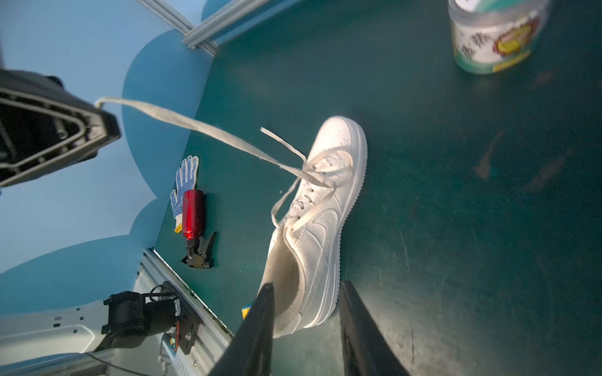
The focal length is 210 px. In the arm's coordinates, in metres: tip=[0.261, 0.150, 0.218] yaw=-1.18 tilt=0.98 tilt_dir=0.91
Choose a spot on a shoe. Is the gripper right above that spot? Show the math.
Shoe: at (304, 251)
Where the gripper would land: (405, 266)
Offset right in the image ≈ -0.085 m
Offset up in the image ≈ 0.017 m
Image right, in the arm's axes = (cos(yaw), sin(yaw)) = (cos(-1.18), sin(-1.18)) = (0.381, -0.925)
Image up, in the arm's axes = (-sin(yaw), cos(yaw)) = (0.925, 0.381)
Move = offset right × image right + offset up × image up = -0.085 × (0.381, -0.925) + 0.017 × (0.925, 0.381) = (-0.017, 0.085) m
Target = tip + move = (0.261, 0.150) + (-0.017, 0.085) = (0.244, 0.235) m
Length of the move = √((-0.017)² + 0.085²) = 0.087 m
Lined up (within 0.02 m)? 0.087 ≥ 0.02, so no
